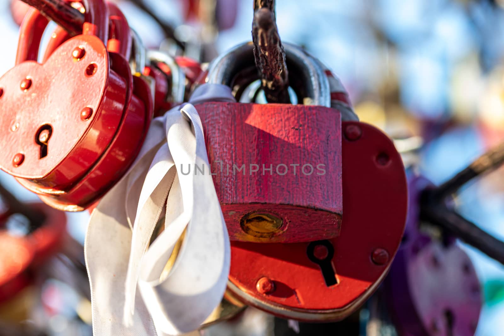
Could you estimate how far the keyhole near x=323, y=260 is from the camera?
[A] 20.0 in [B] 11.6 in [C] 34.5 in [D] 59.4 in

[B]

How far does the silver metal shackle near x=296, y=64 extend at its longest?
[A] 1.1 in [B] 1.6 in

[B]

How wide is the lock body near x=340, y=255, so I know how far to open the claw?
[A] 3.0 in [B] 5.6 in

[A]

